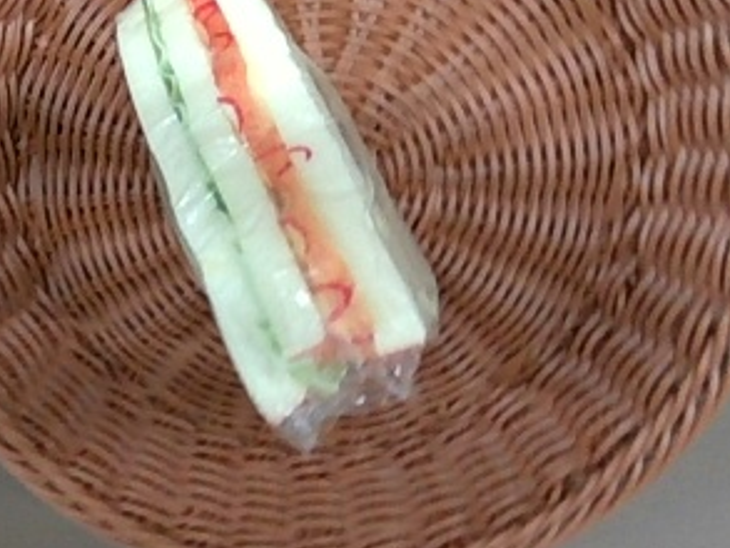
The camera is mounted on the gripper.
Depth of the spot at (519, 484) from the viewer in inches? It's about 14.0 inches away.
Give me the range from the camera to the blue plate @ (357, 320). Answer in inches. I don't see a blue plate.
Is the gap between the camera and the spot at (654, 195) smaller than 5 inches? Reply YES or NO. NO
